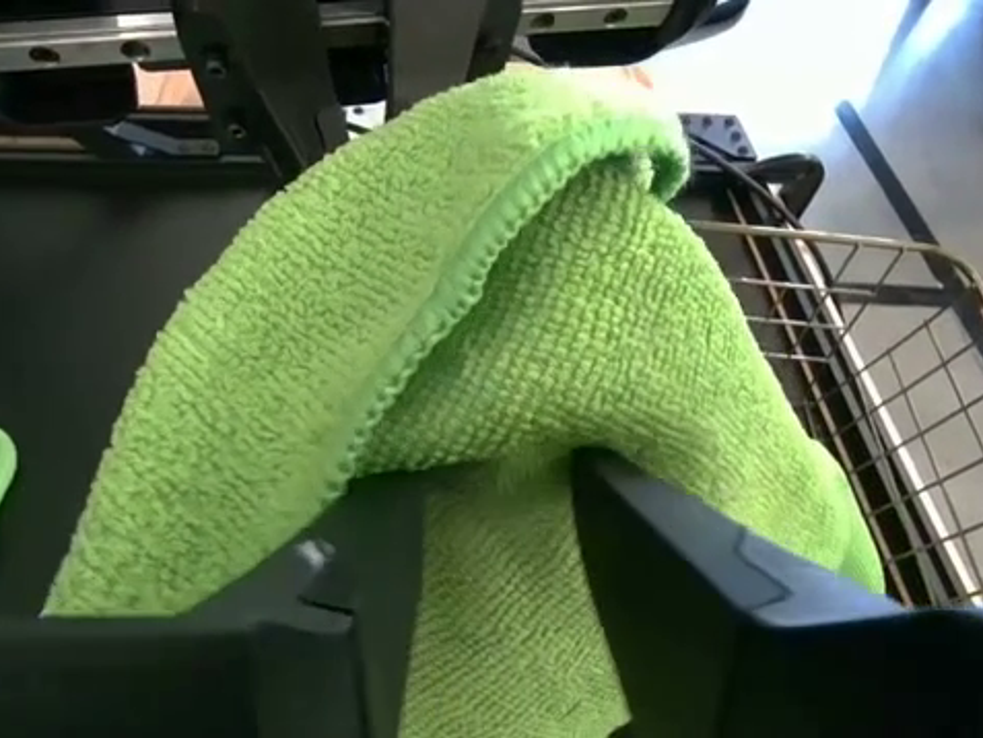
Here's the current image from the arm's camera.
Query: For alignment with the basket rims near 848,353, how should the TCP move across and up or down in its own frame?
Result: 260 millimetres right / 95 millimetres down
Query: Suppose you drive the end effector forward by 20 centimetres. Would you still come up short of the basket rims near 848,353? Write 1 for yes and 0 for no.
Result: 1
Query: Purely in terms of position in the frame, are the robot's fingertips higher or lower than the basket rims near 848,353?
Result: lower
